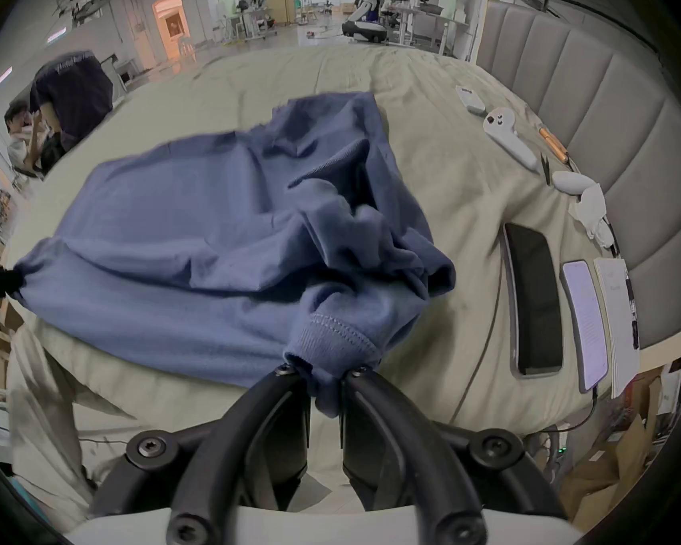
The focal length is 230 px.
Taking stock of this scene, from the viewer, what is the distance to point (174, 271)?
16.6cm

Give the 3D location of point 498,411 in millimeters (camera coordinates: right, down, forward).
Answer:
(136, 119, 140)

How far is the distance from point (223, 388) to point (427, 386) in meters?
0.155

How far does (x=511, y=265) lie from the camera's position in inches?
7.39

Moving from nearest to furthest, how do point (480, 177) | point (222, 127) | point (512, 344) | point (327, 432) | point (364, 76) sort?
1. point (327, 432)
2. point (512, 344)
3. point (480, 177)
4. point (222, 127)
5. point (364, 76)

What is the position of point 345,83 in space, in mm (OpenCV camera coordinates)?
(18, -379, 353)

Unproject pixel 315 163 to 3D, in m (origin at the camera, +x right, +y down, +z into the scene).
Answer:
(-0.027, -0.124, 0.237)

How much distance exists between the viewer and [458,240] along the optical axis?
0.201 meters

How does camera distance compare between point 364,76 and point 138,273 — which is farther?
point 364,76

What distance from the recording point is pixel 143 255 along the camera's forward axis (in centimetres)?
16.6

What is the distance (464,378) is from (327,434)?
0.113 m

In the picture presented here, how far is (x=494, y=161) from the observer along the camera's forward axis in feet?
0.869

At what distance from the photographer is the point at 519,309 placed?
0.556 ft

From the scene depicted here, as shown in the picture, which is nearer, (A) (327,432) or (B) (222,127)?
(A) (327,432)

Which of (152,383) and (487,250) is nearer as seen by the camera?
(152,383)

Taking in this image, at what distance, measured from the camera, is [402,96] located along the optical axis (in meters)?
0.332

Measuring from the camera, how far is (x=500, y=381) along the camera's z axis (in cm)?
15.0

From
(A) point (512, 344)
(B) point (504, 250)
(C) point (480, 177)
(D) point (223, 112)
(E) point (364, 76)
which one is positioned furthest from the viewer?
(E) point (364, 76)

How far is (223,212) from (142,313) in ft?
0.424

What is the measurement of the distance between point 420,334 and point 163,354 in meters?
0.210

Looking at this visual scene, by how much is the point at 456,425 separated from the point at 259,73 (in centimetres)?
73.9

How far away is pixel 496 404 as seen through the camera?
0.466 ft

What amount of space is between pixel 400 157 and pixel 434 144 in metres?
0.069
